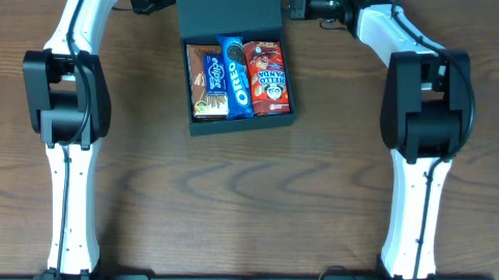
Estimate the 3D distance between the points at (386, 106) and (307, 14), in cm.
30.3
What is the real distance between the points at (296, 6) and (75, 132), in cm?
47.3
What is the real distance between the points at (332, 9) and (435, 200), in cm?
38.5
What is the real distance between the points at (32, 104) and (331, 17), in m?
0.539
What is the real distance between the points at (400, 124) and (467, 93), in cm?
9.1
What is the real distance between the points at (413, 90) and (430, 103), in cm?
4.1
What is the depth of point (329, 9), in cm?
85.6
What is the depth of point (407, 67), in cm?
57.6
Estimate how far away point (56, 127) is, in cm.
62.7
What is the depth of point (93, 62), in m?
0.589
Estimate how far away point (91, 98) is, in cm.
60.4
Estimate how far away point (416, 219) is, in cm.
63.5
